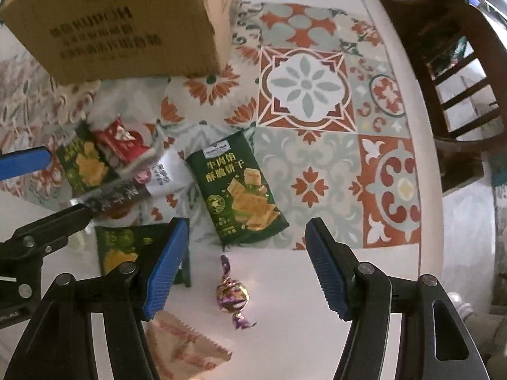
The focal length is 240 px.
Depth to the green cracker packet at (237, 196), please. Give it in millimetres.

164 millimetres

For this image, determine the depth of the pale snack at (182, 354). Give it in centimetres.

11.0 centimetres

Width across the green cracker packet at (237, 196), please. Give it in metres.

0.046 metres

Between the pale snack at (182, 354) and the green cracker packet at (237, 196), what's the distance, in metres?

0.121 metres

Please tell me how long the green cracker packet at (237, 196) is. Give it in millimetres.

79 millimetres

